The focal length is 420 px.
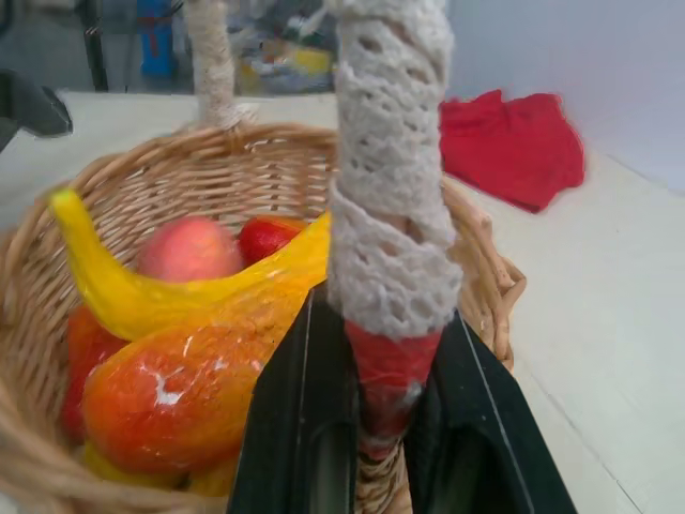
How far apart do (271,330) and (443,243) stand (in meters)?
0.094

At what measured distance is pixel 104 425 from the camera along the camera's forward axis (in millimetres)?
123

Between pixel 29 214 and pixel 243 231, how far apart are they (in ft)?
0.349

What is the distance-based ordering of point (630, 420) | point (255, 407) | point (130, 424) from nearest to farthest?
point (255, 407)
point (130, 424)
point (630, 420)

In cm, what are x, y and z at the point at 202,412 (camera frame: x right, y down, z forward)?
(-4.0, 4.7, 12.7)

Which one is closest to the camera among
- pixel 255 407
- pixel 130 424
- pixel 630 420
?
pixel 255 407

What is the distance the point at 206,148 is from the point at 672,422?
0.321 metres

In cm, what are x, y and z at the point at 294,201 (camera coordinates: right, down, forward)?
(-2.8, -3.7, 28.5)

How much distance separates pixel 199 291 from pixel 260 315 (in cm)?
3.3

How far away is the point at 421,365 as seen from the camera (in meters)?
0.060

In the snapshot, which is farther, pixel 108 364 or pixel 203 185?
pixel 203 185

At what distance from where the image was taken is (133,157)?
0.221 m

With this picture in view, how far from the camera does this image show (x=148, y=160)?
0.751ft

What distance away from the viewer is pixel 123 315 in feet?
0.514

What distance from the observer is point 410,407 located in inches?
2.50

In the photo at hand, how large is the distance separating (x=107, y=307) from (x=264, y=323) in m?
0.063

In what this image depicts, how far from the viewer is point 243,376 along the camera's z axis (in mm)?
132

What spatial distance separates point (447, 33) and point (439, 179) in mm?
22

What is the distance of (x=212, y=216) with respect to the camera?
0.857ft

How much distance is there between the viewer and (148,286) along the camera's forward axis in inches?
6.50

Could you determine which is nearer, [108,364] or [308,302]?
[308,302]

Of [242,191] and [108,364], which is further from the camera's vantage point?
[242,191]

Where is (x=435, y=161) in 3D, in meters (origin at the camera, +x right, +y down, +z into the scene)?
(0.014, -0.014, 0.060)
